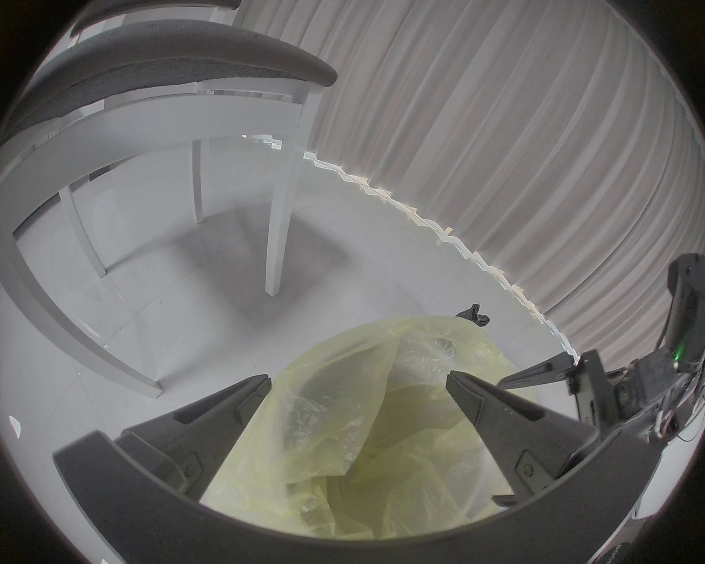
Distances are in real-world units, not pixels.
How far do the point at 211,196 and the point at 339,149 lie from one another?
902mm

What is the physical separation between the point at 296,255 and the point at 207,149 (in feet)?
3.510

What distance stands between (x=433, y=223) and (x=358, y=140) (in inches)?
28.23

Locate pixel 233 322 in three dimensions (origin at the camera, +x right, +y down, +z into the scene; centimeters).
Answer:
(-25.9, 8.5, 36.6)

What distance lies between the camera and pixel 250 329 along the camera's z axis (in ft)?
1.221

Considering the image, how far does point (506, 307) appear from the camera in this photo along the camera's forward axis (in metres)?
0.928

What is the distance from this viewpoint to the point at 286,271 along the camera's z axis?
0.511 m

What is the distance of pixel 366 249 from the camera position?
2.376 feet

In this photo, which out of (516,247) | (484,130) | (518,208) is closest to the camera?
(484,130)

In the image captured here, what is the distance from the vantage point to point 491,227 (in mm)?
978

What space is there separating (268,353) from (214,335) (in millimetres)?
122

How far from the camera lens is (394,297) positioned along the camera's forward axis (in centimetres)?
60.8

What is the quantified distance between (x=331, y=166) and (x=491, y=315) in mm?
1352

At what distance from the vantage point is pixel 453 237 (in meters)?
1.142

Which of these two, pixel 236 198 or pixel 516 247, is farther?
pixel 516 247

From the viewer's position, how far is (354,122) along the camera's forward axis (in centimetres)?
97.3

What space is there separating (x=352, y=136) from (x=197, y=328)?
1290mm

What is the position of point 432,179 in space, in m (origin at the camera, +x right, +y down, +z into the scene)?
(0.463, -0.608, 0.983)

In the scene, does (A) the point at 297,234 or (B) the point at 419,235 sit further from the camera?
(B) the point at 419,235

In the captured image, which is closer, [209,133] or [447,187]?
[209,133]

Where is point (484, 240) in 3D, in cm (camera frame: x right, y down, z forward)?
(82.4, -26.9, 104.0)

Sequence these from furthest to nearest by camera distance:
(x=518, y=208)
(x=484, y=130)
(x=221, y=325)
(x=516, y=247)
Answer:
(x=516, y=247) → (x=518, y=208) → (x=484, y=130) → (x=221, y=325)

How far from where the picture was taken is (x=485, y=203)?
93.0 centimetres
